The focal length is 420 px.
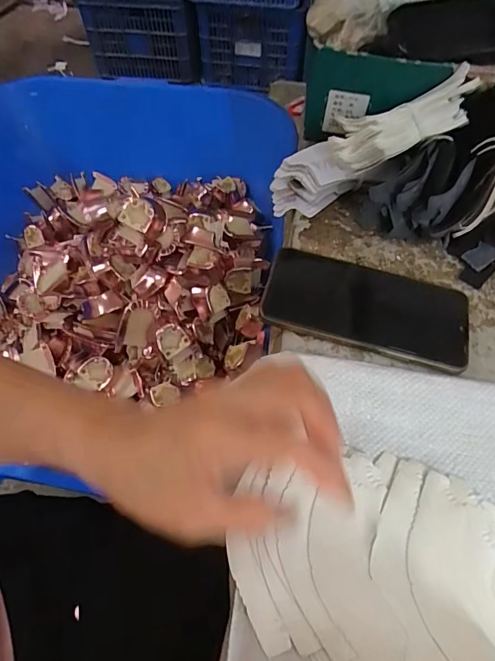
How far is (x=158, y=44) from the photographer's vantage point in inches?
66.65

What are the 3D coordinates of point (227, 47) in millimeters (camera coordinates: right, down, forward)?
(-81, -1172, 1692)

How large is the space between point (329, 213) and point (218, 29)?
1659 mm

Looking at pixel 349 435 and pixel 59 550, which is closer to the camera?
pixel 349 435

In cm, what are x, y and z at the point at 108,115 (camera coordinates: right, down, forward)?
(-24.8, -38.4, 73.4)

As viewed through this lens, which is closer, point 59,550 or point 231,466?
point 231,466

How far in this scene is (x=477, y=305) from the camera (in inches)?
14.00

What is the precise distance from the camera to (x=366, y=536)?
0.253 meters

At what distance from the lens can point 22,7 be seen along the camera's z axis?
1984 mm

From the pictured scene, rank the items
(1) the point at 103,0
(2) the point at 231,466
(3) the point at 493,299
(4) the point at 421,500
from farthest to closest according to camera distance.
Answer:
1. (1) the point at 103,0
2. (3) the point at 493,299
3. (4) the point at 421,500
4. (2) the point at 231,466

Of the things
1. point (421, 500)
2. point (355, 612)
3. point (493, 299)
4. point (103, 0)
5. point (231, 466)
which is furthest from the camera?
point (103, 0)

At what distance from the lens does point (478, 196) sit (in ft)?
1.157

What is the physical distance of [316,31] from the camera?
0.386 meters

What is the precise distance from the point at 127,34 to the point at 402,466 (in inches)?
77.98

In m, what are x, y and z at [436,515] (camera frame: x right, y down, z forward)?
(0.118, 0.114, 0.263)

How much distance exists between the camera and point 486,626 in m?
0.233

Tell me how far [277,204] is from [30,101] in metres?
0.536

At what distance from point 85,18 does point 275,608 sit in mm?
2288

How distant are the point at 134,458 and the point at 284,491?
0.074 meters

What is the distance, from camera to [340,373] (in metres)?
0.309

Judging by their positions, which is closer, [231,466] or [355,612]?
[231,466]

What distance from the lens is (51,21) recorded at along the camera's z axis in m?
2.021
